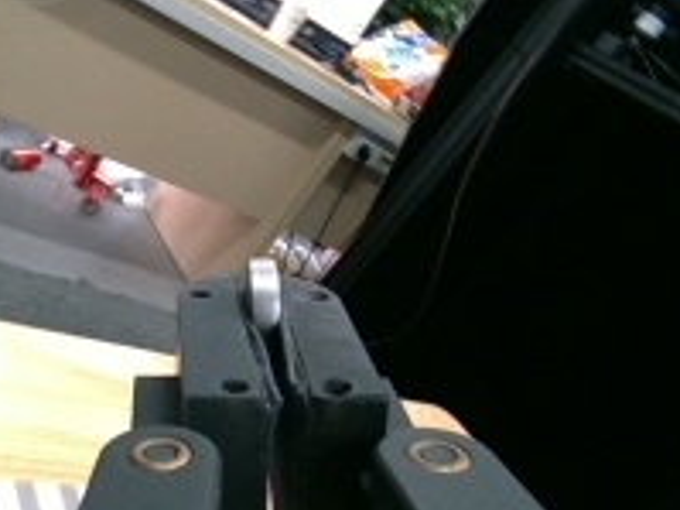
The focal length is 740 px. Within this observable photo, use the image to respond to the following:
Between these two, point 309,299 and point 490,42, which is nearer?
point 309,299

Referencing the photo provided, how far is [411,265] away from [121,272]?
0.86m

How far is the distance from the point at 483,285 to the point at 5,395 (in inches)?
53.04

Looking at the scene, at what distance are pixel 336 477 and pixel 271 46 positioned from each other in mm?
1765

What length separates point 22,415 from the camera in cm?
34.2

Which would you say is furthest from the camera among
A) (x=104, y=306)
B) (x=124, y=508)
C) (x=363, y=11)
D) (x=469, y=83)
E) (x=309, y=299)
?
(x=363, y=11)

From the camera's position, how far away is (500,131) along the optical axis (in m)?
1.55

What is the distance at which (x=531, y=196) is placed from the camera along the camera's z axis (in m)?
1.60

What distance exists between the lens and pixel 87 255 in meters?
1.99

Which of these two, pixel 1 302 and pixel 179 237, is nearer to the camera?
pixel 1 302

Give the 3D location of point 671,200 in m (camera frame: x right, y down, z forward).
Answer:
(0.555, -0.090, 1.417)

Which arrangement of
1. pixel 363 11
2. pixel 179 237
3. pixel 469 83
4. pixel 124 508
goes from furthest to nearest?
pixel 179 237, pixel 363 11, pixel 469 83, pixel 124 508

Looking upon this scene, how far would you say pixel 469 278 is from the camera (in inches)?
64.61

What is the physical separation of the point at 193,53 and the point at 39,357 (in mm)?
1372

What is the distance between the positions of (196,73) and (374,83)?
0.65 m

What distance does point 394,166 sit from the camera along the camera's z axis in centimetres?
169.4

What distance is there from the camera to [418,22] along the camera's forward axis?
2.48 metres

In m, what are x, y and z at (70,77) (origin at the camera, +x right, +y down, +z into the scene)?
(-0.577, -0.385, 1.537)

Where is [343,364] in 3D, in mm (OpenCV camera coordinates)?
(0, 13, 87)

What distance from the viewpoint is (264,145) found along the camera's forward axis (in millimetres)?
1906

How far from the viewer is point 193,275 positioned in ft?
7.39

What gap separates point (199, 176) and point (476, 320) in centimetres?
76.0

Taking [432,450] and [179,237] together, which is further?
[179,237]
